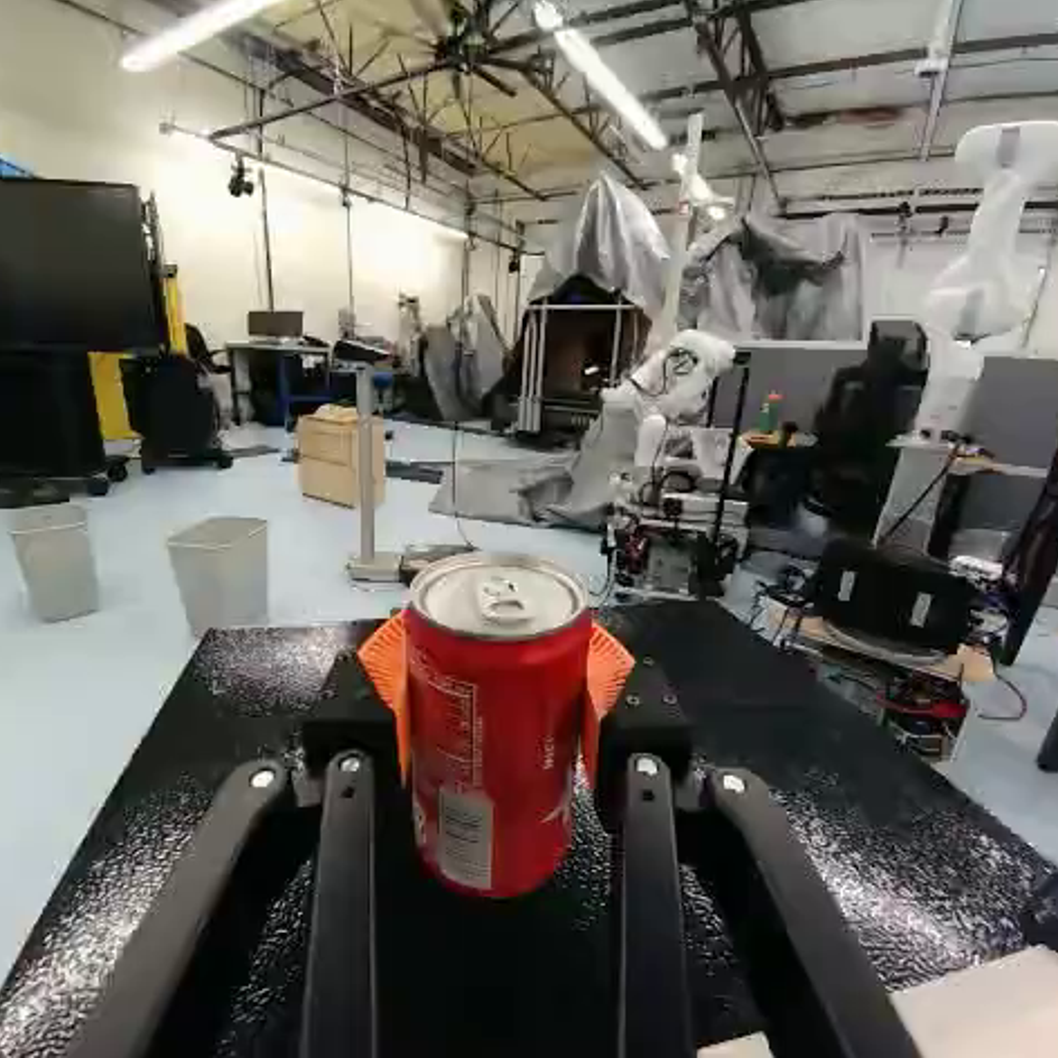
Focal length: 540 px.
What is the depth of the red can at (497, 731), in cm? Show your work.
Physical span ~ 12.2 cm
Edges: (497, 554), (497, 895)
Span in pixels = 895 - 554 = 341 px
Depth = focal length * physical span / span in pixels = 540 * 12.2 / 341 = 19.3 cm
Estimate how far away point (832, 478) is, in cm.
230.5
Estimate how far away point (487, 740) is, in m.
0.157
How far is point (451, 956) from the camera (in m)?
0.217
